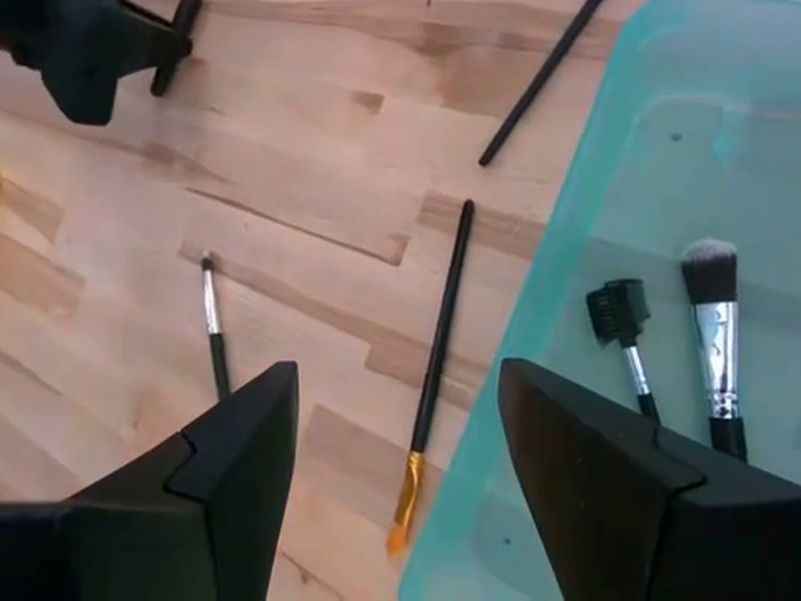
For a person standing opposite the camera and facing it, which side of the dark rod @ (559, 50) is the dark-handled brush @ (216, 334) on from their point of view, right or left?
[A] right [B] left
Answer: [A] right
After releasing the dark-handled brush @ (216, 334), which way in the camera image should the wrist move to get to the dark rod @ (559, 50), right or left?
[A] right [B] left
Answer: [A] right
